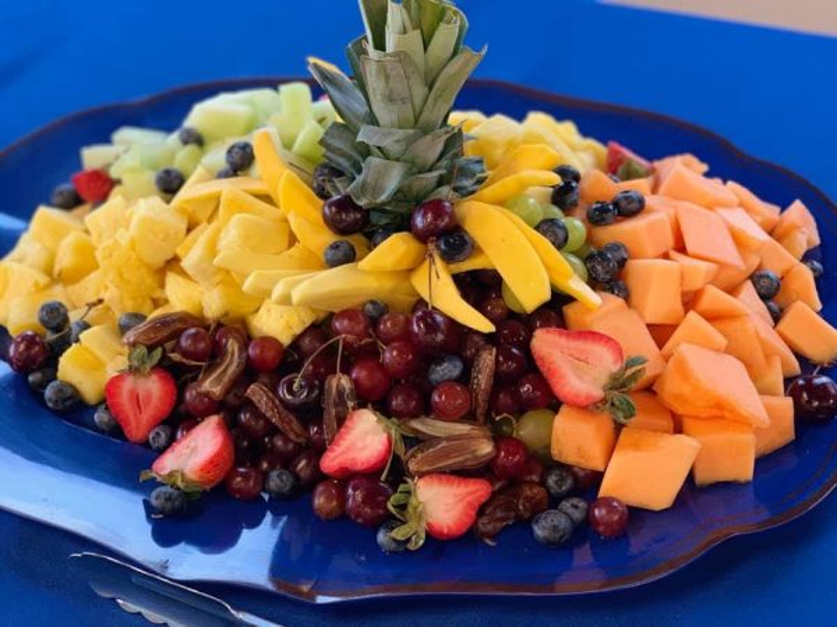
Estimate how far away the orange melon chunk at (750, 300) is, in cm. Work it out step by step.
Endpoints: (744, 281), (772, 326)
Physical size ≈ 2.9 cm
Apparent size = √((772 − 744)² + (326 − 281)²) = 53 px
Focal length ≈ 800 px
Distance = focal length × physical size / apparent size = 800 × 2.9 / 53 = 43.8 cm
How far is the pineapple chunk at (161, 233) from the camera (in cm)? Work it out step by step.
Endpoints: (173, 208), (138, 258)
Physical size ≈ 3.5 cm
Apparent size = √((173 − 138)² + (258 − 208)²) = 61 px
Distance = focal length × physical size / apparent size = 800 × 3.5 / 61 = 45.9 cm
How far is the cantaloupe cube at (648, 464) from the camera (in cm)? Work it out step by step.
Endpoints: (661, 432), (636, 508)
Physical size ≈ 3.7 cm
Apparent size = √((661 − 636)² + (508 − 432)²) = 80 px
Distance = focal length × physical size / apparent size = 800 × 3.7 / 80 = 37.0 cm
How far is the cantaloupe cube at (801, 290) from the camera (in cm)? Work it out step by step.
Endpoints: (799, 262), (819, 311)
Physical size ≈ 3.1 cm
Apparent size = √((819 − 799)² + (311 − 262)²) = 53 px
Distance = focal length × physical size / apparent size = 800 × 3.1 / 53 = 46.8 cm
